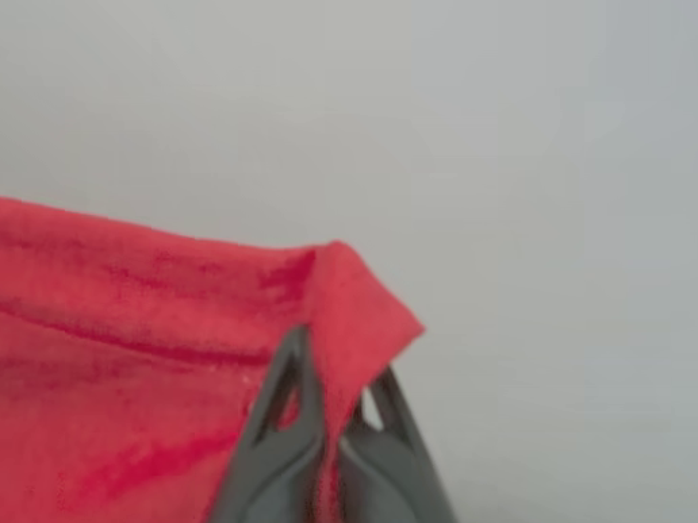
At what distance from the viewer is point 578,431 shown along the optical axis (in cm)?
50.9

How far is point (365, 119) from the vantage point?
40.7cm

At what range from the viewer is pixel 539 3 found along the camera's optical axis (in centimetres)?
36.7

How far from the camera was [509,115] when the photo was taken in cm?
39.7

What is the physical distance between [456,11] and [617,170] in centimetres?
13.5

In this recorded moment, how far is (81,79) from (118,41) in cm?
3.6

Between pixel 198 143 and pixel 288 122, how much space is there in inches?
2.42

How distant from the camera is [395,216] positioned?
436 millimetres

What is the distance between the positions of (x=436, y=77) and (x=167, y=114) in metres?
0.17

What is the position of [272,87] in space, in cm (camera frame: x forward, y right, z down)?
(40.4, -4.6, -10.4)

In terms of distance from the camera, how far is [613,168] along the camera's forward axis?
1.333 feet

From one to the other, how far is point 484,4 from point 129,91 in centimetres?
21.7

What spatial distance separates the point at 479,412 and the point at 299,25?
308mm

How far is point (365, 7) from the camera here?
377mm

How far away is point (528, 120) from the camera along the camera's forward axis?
0.40 meters

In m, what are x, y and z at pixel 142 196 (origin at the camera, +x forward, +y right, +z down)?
(0.449, -0.140, -0.044)

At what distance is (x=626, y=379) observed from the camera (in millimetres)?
479

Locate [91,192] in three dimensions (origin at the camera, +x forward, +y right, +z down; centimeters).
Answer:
(45.2, -17.7, -4.7)
